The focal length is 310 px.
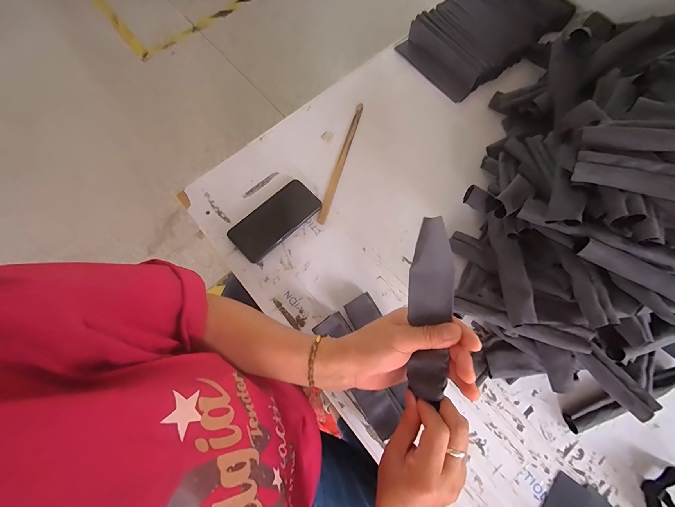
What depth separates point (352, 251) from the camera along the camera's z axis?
0.55 m

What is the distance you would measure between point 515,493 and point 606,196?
418 millimetres

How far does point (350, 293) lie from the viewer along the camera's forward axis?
521mm

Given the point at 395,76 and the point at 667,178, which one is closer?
the point at 667,178

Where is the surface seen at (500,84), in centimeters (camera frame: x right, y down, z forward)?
(33.9, -35.3, 63.9)

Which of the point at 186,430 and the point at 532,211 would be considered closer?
the point at 186,430

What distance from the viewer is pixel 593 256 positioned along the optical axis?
1.218ft

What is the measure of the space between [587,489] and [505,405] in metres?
0.14

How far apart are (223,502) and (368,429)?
0.907 feet

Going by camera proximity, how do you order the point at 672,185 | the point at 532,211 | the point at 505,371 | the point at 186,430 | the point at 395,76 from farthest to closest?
the point at 395,76
the point at 505,371
the point at 532,211
the point at 672,185
the point at 186,430

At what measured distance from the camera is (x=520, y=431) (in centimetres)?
45.7

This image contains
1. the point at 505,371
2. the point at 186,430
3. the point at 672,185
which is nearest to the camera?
the point at 186,430

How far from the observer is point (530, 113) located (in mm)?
539

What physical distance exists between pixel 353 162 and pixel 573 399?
52.6cm

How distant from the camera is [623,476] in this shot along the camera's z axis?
439mm

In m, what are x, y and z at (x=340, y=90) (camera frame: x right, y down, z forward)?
(0.005, -0.339, 0.637)

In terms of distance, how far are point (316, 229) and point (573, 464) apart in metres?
0.53

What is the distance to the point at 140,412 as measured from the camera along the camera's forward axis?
0.21 meters

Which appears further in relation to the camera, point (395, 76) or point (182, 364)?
point (395, 76)

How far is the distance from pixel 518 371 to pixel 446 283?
0.29 meters

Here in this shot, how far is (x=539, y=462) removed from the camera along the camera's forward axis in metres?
0.45

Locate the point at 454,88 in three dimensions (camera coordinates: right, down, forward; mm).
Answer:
(237, -337, 625)

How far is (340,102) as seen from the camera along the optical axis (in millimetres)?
630
